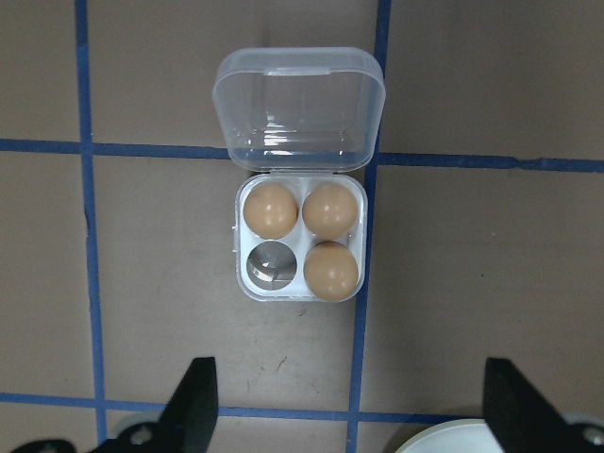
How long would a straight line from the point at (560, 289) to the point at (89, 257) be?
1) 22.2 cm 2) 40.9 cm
2
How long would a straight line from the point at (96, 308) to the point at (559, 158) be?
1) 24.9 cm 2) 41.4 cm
2
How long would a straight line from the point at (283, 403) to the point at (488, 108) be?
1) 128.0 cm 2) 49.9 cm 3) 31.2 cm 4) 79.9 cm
3
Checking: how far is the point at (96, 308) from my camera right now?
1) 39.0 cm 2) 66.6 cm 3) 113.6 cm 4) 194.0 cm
1
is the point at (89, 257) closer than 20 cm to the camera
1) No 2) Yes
1
